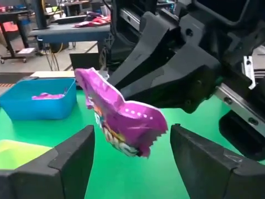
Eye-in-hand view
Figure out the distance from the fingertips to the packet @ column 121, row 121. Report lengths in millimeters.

About 20 millimeters.

